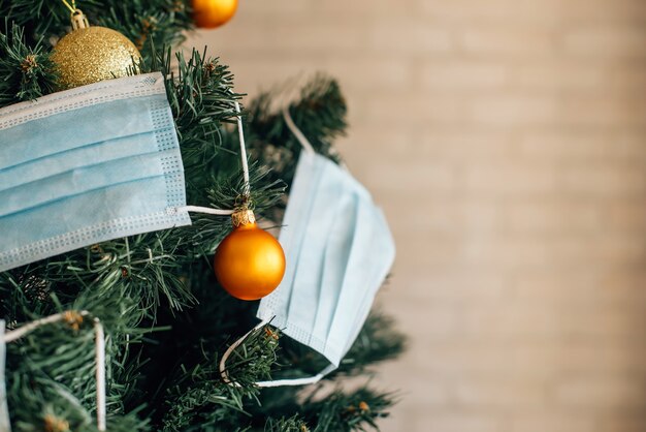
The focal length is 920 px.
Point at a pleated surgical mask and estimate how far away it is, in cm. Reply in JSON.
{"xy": [325, 260], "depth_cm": 66.4}
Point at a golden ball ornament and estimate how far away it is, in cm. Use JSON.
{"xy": [249, 259], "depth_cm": 54.2}
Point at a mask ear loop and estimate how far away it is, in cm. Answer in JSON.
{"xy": [271, 382], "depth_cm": 59.1}
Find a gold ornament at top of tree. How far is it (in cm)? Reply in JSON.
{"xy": [92, 54], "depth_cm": 56.5}
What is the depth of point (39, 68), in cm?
54.9
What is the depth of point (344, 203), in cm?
70.4
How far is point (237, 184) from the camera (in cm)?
55.9
